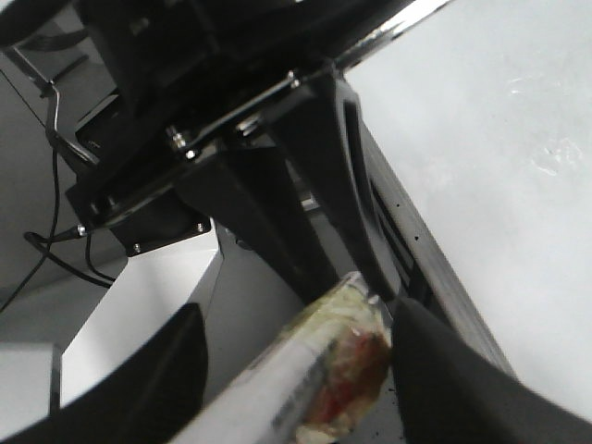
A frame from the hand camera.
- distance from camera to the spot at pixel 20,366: 16 centimeters
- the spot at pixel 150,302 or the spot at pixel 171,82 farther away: the spot at pixel 150,302
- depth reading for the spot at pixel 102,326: 48 centimeters
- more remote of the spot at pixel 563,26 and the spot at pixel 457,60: the spot at pixel 457,60
